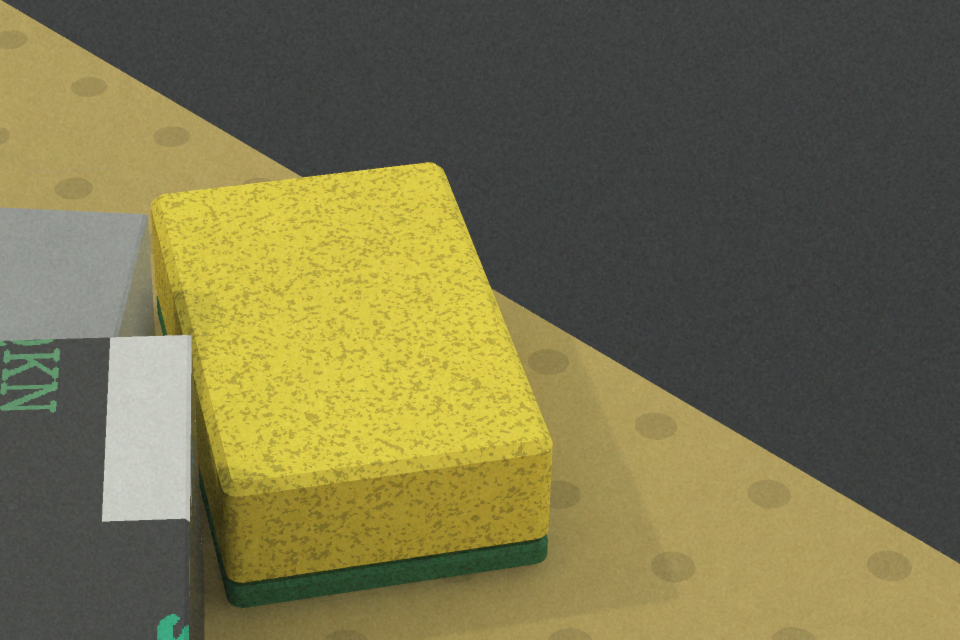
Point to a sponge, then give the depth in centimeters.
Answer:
(350,385), 56.3 centimeters

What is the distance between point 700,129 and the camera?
2362 millimetres

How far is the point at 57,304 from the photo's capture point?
0.552 meters

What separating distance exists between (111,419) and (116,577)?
0.138ft

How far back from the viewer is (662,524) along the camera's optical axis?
1.906ft

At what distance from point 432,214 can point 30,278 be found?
0.097 metres

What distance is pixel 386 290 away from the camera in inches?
23.16

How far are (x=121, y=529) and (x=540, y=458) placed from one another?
10.3cm

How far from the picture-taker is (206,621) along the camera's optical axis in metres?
0.555

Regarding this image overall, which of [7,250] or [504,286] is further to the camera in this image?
[504,286]

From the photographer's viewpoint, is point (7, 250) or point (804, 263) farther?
point (804, 263)

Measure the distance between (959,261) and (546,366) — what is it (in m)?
1.643

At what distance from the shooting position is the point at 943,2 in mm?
2535

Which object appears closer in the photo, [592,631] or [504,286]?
[592,631]

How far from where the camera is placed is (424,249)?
0.600 m

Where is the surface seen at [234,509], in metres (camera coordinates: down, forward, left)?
(0.037, 0.541, 0.048)

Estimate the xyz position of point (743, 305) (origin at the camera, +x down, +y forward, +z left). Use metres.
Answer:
(-0.011, 2.169, -0.207)

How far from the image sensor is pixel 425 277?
592 mm
